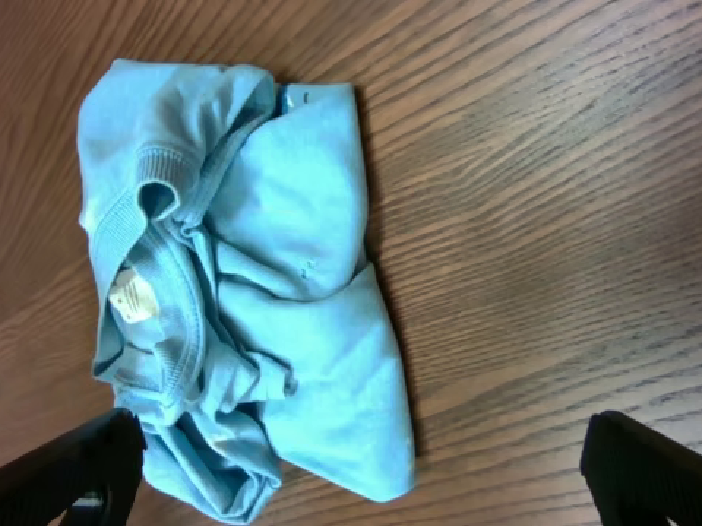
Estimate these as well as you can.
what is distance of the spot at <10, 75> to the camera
36.0 centimetres

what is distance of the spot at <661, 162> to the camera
16.3 centimetres

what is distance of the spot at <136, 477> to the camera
9.5 centimetres

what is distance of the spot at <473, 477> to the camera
23.3 centimetres

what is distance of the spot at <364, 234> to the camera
23.3 centimetres

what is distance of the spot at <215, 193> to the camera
22.4 centimetres

